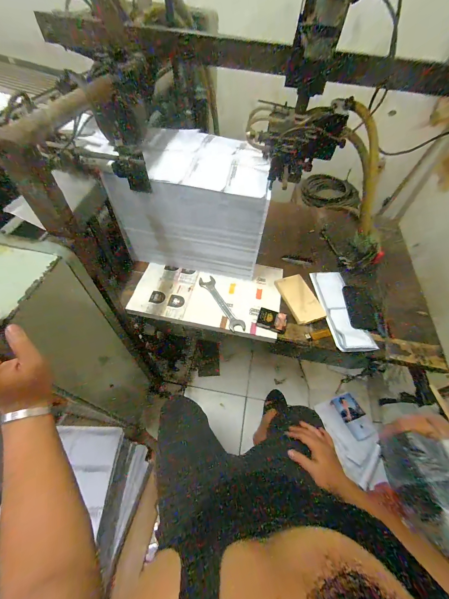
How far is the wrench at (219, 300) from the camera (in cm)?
78.9
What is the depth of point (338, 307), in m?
0.780
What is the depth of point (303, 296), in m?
0.801
